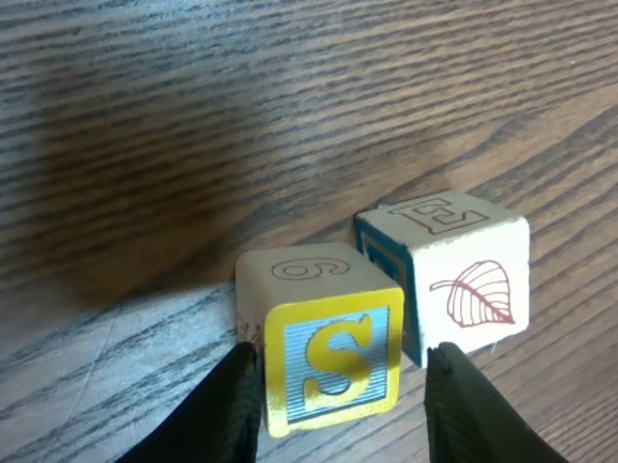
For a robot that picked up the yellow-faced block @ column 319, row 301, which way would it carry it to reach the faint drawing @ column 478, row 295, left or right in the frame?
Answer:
right
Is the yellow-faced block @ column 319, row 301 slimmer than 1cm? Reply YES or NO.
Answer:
NO
